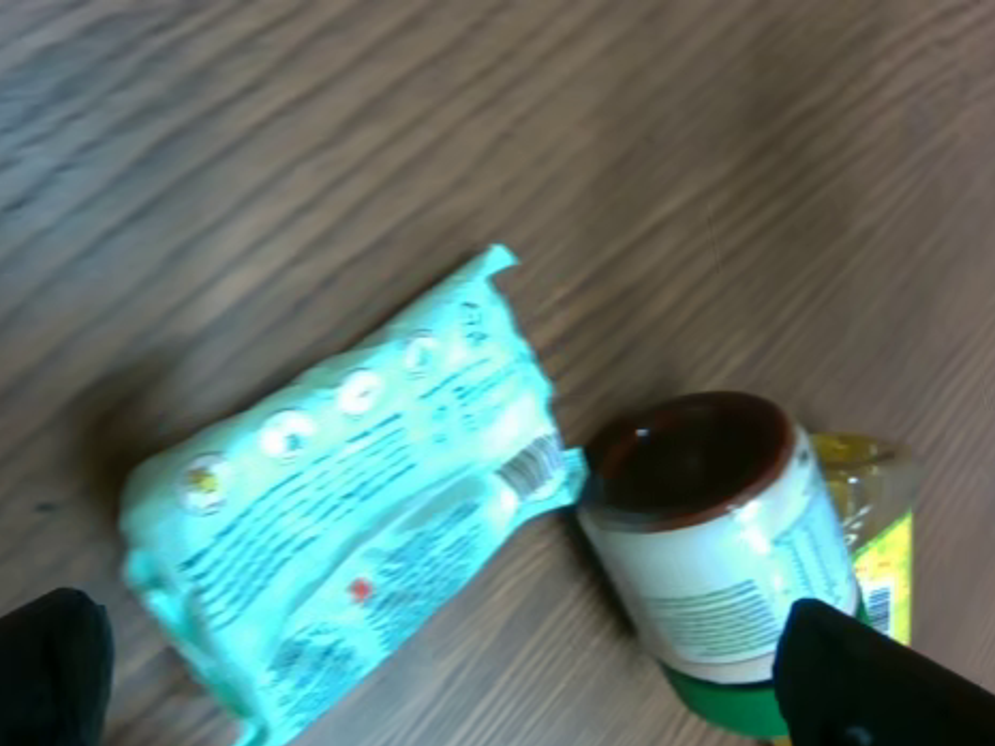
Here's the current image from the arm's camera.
Query: To nest the snack pouch onto the barcode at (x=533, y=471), which horizontal direction must the snack pouch move as the camera sees it: left or right?
a) left
b) right
Result: b)
Query: From the camera's view, can you rule out the snack pouch being to the right of the barcode?
a) yes
b) no
Result: a)
